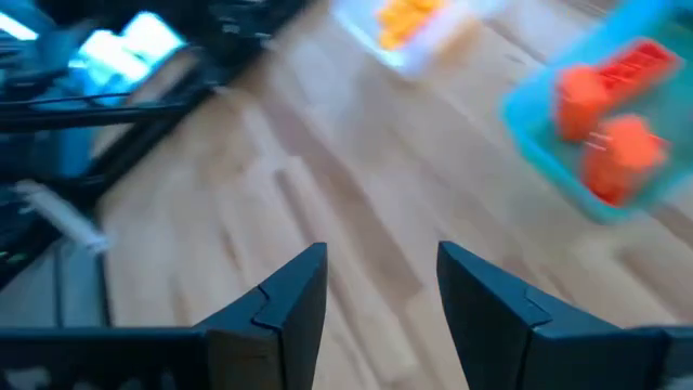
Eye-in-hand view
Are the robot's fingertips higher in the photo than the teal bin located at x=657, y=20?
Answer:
no
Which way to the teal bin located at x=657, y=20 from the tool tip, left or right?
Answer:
right
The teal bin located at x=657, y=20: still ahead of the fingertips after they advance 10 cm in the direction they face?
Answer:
yes
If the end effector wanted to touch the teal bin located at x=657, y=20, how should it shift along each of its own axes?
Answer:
24.9 cm right, 9.2 cm up and 23.8 cm forward
